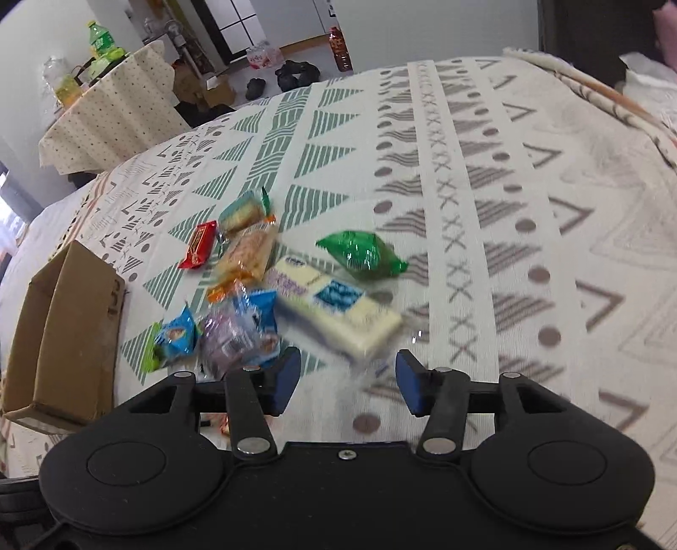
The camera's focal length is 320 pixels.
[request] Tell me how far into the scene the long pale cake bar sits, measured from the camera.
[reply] 20.7 cm.
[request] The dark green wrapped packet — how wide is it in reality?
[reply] 3.3 cm.
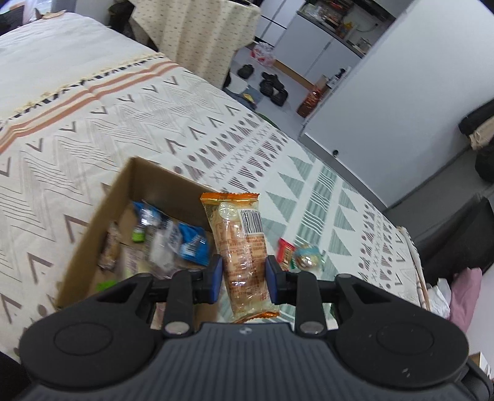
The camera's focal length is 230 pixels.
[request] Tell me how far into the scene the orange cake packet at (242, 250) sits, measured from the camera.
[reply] 14.7 cm.
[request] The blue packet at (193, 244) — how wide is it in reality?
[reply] 3.7 cm.
